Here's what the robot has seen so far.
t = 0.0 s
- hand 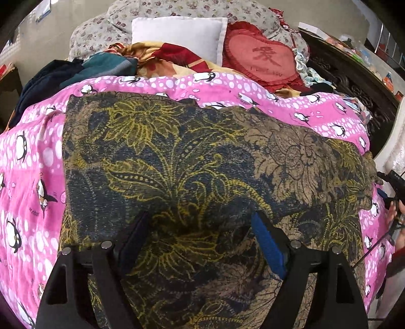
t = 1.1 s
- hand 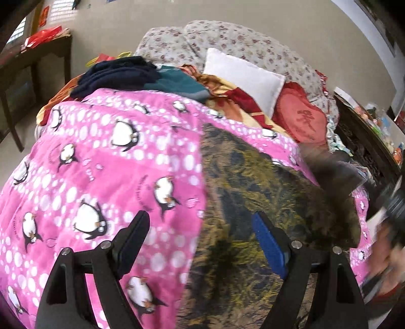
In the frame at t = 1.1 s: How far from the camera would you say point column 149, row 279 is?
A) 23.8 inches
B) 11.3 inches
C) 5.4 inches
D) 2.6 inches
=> C
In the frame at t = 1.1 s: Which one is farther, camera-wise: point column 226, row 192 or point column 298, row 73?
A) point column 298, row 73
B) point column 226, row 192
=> A
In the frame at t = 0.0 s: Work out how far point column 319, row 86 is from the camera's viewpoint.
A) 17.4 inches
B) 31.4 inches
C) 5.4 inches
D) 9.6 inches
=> A
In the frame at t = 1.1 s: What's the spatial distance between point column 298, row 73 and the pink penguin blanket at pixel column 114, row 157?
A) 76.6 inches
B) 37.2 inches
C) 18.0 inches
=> B
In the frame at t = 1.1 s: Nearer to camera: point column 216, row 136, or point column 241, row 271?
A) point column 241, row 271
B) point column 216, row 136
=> A
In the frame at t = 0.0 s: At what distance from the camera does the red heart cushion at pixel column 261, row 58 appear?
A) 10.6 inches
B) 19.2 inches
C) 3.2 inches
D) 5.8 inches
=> B
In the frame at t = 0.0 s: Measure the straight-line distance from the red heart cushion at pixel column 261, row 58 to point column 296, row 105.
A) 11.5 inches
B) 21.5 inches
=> A
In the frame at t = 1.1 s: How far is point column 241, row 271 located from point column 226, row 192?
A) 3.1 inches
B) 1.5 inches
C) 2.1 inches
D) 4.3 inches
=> D
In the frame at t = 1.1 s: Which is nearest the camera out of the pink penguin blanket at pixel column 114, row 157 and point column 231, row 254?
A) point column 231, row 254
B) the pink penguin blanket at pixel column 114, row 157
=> A
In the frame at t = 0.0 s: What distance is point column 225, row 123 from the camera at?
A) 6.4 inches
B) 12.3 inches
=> A
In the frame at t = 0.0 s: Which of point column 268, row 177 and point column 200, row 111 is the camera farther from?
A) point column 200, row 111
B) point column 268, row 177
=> A
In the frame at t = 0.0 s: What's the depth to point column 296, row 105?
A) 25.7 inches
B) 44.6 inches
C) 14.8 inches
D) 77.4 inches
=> C
